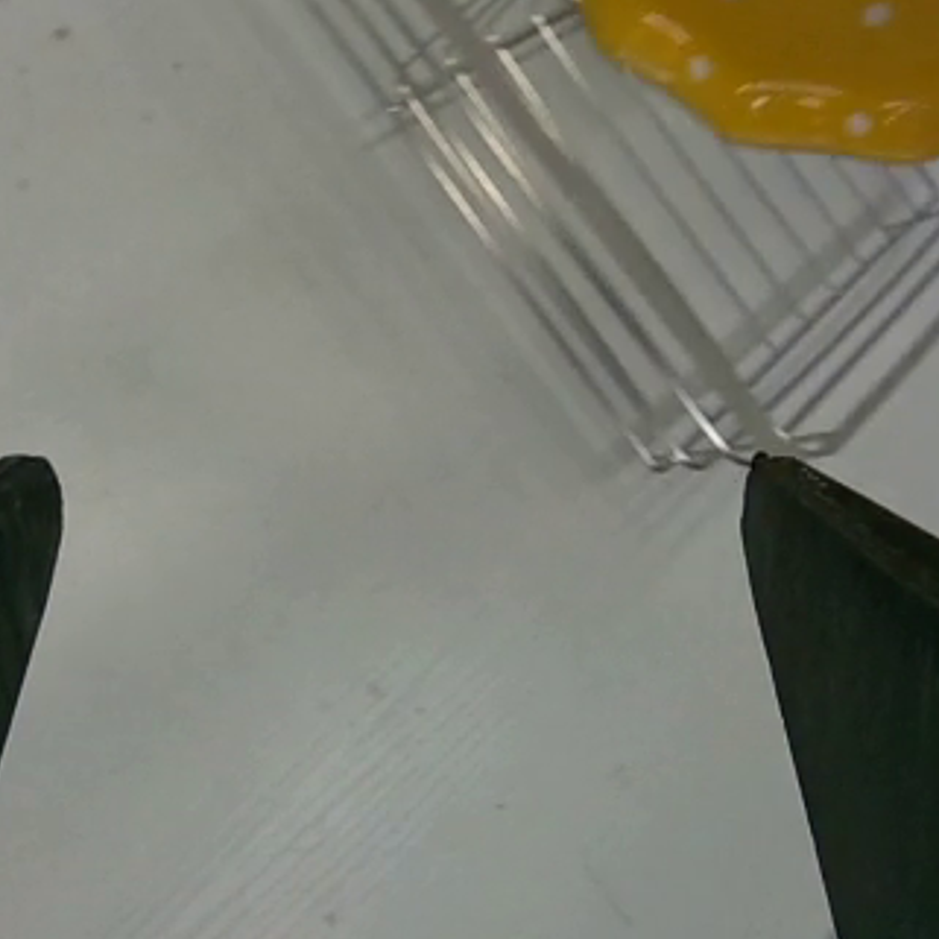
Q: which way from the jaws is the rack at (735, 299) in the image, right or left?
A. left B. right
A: B.
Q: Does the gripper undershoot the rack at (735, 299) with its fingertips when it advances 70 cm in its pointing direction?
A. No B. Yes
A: A.
